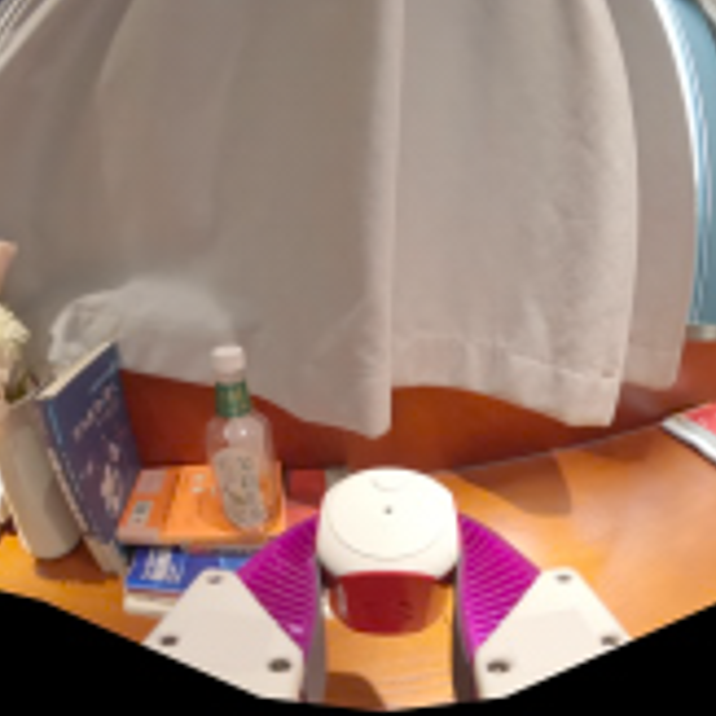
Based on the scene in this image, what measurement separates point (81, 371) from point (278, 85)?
37.5 cm

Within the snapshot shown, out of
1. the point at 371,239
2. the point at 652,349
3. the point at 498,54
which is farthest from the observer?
the point at 652,349

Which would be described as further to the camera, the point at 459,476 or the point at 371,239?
the point at 459,476

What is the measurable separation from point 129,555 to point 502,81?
0.75 m

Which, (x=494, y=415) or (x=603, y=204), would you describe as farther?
(x=494, y=415)

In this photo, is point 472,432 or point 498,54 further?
point 472,432

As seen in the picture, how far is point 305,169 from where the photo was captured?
0.35 meters

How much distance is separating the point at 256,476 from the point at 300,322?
0.521ft

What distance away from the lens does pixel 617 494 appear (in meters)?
0.48

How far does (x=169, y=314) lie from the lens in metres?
0.43

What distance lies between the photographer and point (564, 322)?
0.39m

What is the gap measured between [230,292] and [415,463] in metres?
0.36

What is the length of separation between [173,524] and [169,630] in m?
0.38

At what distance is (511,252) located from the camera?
0.43 metres

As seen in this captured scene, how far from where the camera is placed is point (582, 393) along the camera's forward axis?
15.00 inches

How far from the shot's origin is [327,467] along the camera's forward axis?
530 mm

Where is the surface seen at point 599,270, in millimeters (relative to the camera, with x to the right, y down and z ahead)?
(256, -96, 344)

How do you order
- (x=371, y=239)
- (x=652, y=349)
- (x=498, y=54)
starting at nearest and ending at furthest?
(x=371, y=239) < (x=498, y=54) < (x=652, y=349)

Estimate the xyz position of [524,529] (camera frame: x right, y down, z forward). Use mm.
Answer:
(220, 229, 441)

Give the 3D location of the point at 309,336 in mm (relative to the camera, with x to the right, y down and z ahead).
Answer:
(-48, -22, 378)

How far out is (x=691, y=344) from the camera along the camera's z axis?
2.071 feet

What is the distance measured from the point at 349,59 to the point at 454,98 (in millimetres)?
185

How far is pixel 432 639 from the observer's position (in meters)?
0.30
